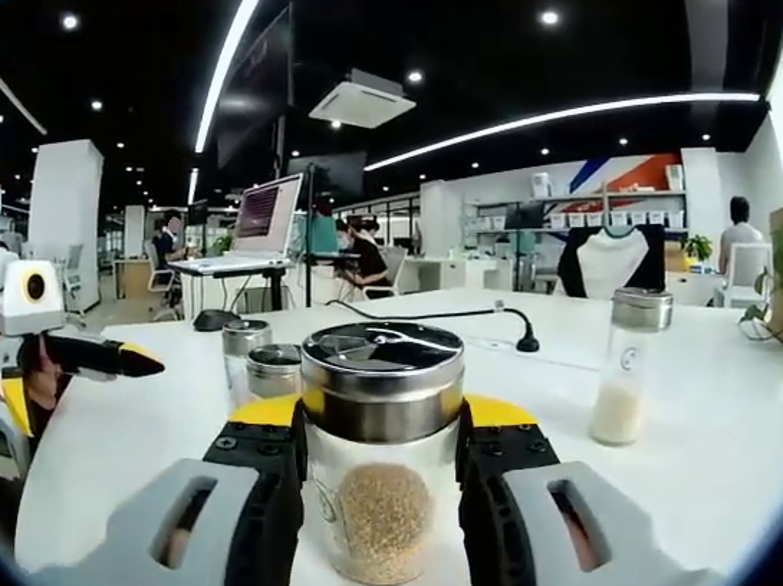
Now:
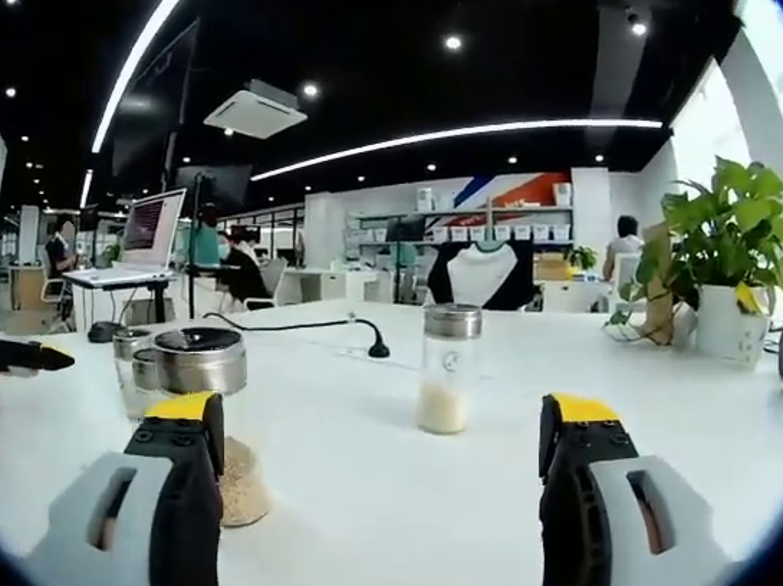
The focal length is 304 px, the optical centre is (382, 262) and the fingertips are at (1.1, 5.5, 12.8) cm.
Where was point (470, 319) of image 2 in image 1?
[663, 306]
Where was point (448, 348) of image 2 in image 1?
[631, 342]
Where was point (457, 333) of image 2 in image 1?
[649, 324]
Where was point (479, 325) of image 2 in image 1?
[669, 314]
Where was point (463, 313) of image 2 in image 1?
[657, 299]
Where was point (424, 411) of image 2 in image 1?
[600, 417]
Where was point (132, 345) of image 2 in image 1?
[248, 339]
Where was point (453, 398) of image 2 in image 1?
[633, 402]
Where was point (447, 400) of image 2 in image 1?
[628, 403]
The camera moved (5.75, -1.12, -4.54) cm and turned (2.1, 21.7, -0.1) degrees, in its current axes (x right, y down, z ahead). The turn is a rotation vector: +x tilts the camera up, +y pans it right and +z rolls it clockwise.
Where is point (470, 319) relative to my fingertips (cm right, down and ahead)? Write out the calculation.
In image 1: (663, 306)
Lens distortion: too large to triangulate
Depth ≈ 24.9 cm
Right of the camera ≈ 7.5 cm
Down from the camera ≈ 4.8 cm
Offset = (right, down, depth) − fingertips = (7.5, 4.8, 24.9) − (1.1, 5.5, 12.8) = (6.4, -0.7, 12.1) cm
If I closed now, would that point be between the fingertips? no
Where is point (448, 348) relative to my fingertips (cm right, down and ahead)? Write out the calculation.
In image 1: (631, 342)
Lens distortion: too large to triangulate
Depth ≈ 24.8 cm
Right of the camera ≈ 5.7 cm
Down from the camera ≈ 7.3 cm
Offset = (right, down, depth) − fingertips = (5.7, 7.3, 24.8) − (1.1, 5.5, 12.8) = (4.6, 1.8, 12.0) cm
If I closed now, would that point be between the fingertips? no
